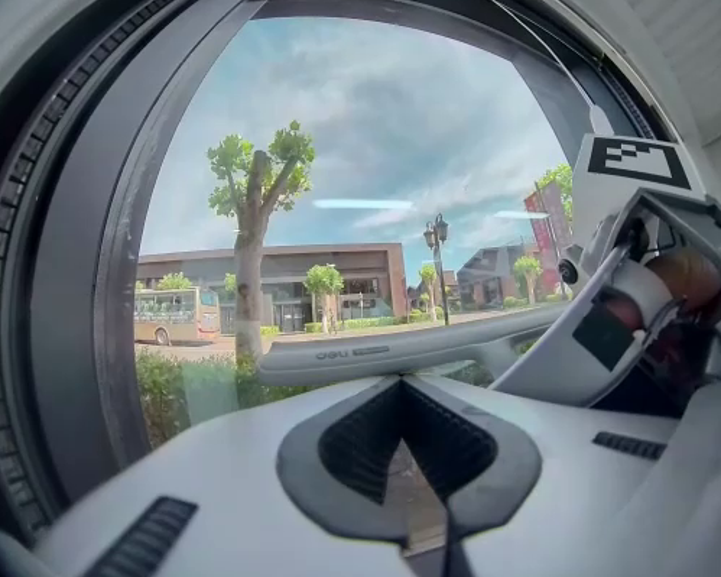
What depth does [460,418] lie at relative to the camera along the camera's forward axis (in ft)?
0.210

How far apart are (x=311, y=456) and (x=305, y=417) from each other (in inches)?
0.84

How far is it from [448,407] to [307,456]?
0.163ft

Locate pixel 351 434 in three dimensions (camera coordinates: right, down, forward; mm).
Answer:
(-5, 55, 76)

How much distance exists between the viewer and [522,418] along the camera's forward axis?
2.16 inches

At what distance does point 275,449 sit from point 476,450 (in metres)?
0.061

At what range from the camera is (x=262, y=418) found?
0.072 m

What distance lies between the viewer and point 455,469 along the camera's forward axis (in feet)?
0.217

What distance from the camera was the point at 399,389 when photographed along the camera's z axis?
10.1 cm

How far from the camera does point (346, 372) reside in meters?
0.112

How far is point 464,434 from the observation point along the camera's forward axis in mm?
62

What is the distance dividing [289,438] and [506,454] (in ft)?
0.201

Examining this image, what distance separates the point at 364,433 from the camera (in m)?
0.082

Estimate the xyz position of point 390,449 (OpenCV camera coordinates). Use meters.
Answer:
(0.013, 0.084, 0.101)

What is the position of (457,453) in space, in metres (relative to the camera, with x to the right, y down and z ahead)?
(0.033, 0.062, 0.066)

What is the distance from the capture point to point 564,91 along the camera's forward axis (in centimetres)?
26.8
